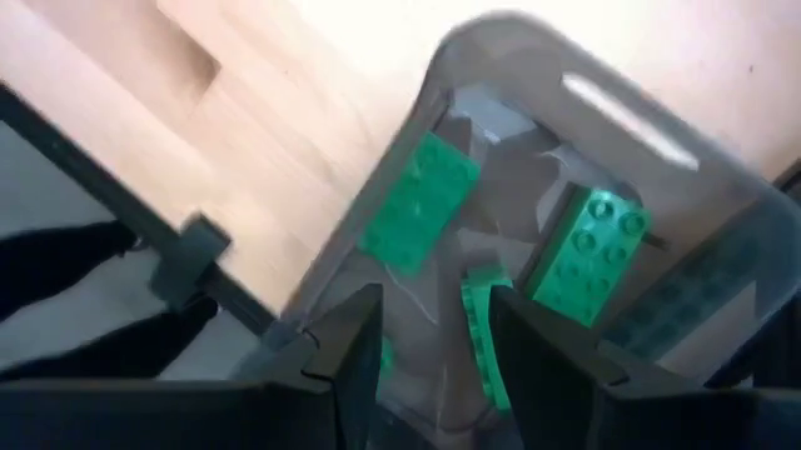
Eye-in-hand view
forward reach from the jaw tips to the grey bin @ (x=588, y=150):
11 centimetres
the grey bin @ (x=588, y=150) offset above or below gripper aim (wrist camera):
Up 2 centimetres
